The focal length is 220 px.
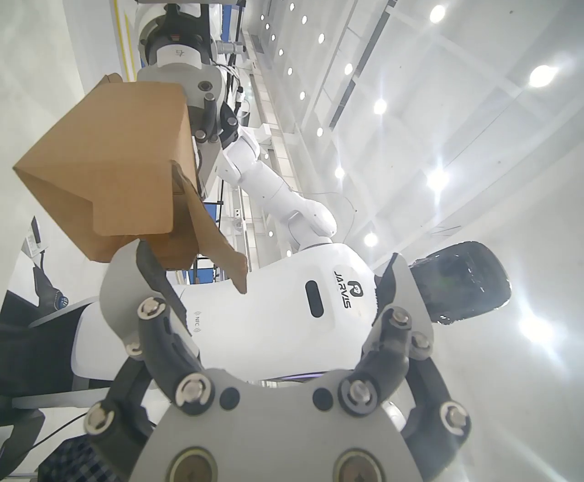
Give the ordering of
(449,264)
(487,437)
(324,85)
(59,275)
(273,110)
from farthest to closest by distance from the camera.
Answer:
(273,110) > (324,85) > (487,437) > (59,275) > (449,264)

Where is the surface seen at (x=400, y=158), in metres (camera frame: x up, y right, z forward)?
(1.707, 2.394, 4.202)

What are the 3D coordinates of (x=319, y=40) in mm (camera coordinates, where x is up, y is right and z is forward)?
(5332, 1048, 5406)

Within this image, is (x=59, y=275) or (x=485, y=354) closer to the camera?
(x=59, y=275)

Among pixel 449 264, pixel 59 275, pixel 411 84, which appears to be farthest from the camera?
pixel 411 84

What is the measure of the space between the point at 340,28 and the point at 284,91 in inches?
96.15

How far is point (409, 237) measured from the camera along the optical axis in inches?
169.68

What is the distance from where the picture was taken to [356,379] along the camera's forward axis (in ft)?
0.198

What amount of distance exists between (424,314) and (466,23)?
5.248m

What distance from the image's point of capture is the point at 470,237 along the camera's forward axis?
11.328 ft

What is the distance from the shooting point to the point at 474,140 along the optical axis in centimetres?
320.2

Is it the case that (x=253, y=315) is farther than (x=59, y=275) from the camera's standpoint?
No

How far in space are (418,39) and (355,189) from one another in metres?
2.904

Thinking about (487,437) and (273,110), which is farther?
(273,110)

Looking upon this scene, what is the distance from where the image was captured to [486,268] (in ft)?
1.400

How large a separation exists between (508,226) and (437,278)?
3995 mm

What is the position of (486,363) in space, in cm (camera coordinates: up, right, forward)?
(-170.3, 298.3, 290.7)

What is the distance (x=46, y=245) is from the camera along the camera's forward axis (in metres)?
1.129

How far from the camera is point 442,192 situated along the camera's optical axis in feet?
12.223

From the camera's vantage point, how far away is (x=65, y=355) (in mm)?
442

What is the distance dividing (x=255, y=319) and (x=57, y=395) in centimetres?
44.5

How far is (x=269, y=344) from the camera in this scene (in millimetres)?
381

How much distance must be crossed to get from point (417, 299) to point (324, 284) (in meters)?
0.324
